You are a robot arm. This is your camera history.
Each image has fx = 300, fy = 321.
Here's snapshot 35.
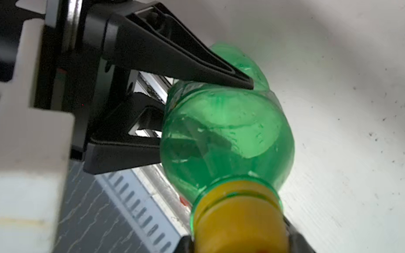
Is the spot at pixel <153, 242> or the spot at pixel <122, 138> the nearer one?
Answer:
The spot at pixel <122, 138>, by the look of it.
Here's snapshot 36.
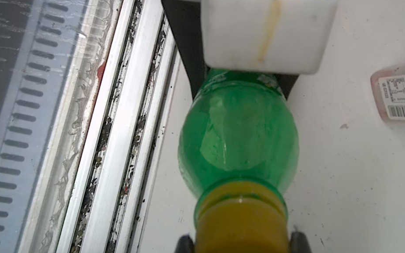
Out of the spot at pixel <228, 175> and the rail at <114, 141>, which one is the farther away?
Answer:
The rail at <114, 141>, by depth.
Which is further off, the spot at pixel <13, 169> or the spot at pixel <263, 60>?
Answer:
The spot at pixel <13, 169> sits farther back.
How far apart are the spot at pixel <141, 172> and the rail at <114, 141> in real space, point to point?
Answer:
Roughly 39 mm.
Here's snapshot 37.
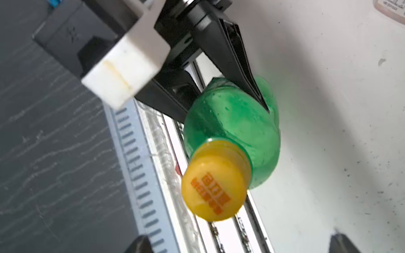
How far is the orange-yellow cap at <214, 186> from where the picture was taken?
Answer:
Depth: 130 mm.
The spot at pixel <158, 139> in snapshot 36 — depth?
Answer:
About 316 mm from the camera.
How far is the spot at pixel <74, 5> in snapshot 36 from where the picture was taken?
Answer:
The camera is 289 mm from the spot at pixel <74, 5> in snapshot 36.
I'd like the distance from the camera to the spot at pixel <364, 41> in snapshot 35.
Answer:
The depth is 256 mm.
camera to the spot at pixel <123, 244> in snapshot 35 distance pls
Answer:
It's roughly 371 mm from the lens.
